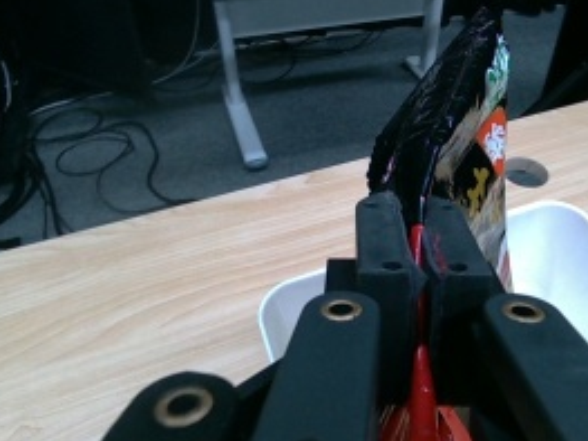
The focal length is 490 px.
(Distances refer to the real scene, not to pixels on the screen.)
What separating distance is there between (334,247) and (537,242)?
0.568 feet

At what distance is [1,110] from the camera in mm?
1632

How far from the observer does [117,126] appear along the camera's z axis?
172.1 cm

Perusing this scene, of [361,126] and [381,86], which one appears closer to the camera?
[361,126]

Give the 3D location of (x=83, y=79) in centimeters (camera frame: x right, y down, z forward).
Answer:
(-72.5, -49.3, 177.5)

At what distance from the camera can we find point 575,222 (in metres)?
0.320

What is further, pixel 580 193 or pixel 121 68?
pixel 121 68

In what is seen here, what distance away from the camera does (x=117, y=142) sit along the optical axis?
1.660 metres

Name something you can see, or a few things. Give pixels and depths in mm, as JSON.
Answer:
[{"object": "packet", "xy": [463, 153], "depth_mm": 133}]

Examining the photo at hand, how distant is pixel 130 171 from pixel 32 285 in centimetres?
117.9

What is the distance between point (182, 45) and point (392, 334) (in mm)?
2028

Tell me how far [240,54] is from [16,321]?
1.828m

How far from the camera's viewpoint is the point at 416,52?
205.0cm

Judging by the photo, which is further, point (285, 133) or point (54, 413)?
point (285, 133)

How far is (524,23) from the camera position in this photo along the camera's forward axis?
2.225m

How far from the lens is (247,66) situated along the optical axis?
199.8 centimetres

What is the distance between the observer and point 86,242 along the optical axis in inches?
18.00

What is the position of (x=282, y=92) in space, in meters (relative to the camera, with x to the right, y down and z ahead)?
(-0.036, -0.484, 1.845)
